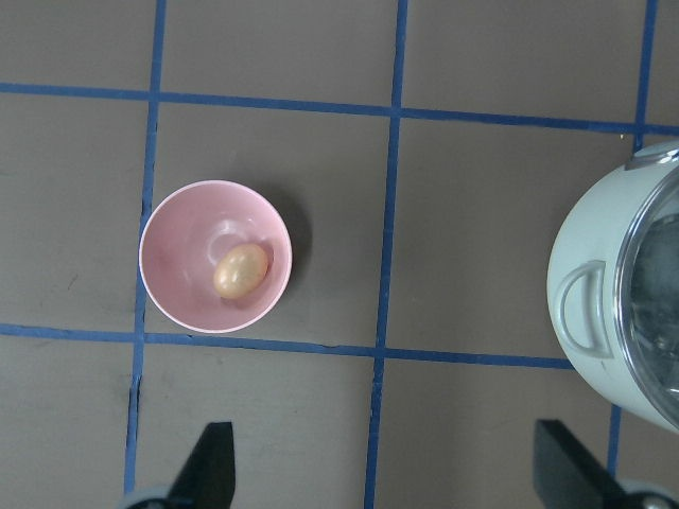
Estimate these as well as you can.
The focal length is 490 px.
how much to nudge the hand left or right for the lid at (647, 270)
right: 26.2 cm
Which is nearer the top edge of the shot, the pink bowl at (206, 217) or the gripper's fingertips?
the pink bowl at (206, 217)
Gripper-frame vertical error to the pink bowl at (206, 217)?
up: 6.1 cm
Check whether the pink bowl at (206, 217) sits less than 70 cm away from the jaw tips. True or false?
true
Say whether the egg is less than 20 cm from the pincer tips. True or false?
false
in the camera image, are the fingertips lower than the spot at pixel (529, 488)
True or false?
false
